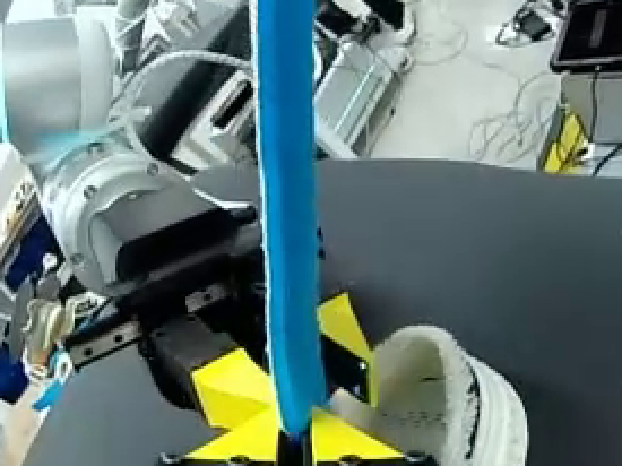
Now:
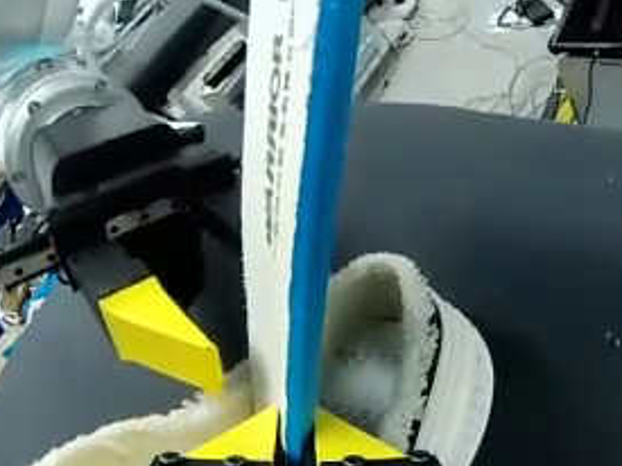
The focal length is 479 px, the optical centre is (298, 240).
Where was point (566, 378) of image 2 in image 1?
[591, 422]
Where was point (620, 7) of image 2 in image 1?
[617, 19]
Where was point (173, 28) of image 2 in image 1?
[179, 75]
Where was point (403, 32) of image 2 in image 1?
[404, 59]
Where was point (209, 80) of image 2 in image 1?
[217, 121]
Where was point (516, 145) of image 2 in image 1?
[529, 202]
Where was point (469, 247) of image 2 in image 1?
[495, 304]
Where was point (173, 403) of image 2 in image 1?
hidden
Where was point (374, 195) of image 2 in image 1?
[401, 255]
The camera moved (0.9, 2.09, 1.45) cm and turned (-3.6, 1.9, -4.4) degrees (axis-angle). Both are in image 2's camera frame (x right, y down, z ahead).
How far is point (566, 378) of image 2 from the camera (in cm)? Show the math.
In image 1: (591, 422)
Lens distortion: too large to triangulate
Depth ≈ 14.7 cm
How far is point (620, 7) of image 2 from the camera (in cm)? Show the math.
In image 1: (617, 19)
Lens distortion: too large to triangulate
Depth ≈ 73.5 cm
